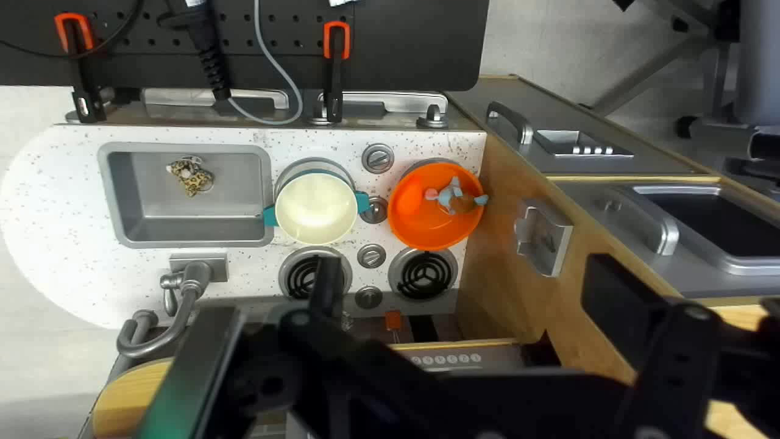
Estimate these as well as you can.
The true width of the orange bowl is 15 cm.
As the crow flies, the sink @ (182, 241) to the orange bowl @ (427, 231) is 42 cm.
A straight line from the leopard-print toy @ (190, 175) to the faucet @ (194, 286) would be 19 cm long.
